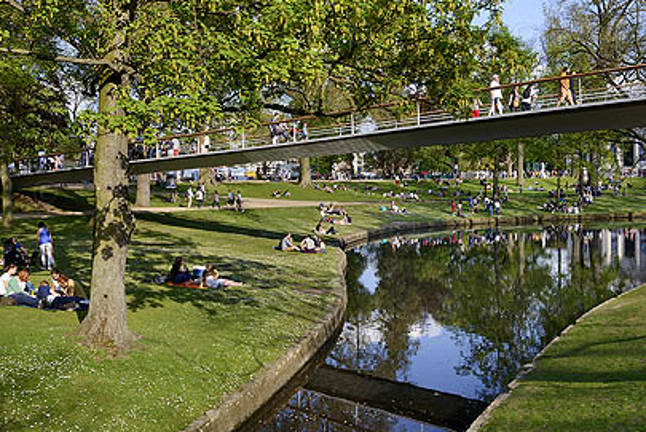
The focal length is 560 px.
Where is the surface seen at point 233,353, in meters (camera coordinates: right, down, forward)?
(-1.93, 2.99, 12.48)

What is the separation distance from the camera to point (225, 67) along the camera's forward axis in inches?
400

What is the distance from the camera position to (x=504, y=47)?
10.9 metres

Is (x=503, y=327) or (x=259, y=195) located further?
(x=259, y=195)

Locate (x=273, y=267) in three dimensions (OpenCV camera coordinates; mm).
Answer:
(-1983, 2063, 22980)

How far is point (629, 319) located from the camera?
13.9 metres

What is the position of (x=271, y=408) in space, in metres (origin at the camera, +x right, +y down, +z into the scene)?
(-1.04, 4.00, 11.83)

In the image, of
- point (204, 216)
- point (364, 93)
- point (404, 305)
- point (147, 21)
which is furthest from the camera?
point (204, 216)

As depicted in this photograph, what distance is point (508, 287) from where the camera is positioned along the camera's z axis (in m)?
22.8

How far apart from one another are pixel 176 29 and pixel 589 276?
2139 cm

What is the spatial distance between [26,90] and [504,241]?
29.9 m

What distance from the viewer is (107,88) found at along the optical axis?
1137 centimetres

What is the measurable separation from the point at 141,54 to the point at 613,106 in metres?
16.7

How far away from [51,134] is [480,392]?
19.5 meters

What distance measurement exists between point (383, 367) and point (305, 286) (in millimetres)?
6301

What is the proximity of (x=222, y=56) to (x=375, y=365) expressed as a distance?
8.68 meters

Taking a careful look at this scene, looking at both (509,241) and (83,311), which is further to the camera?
(509,241)

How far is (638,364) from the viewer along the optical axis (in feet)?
33.1

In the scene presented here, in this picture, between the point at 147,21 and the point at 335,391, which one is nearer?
the point at 147,21

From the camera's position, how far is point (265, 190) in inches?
2295

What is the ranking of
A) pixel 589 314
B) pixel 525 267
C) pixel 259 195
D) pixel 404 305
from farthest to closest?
pixel 259 195
pixel 525 267
pixel 404 305
pixel 589 314

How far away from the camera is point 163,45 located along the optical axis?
369 inches

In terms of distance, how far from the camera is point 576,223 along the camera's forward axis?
50.6 meters
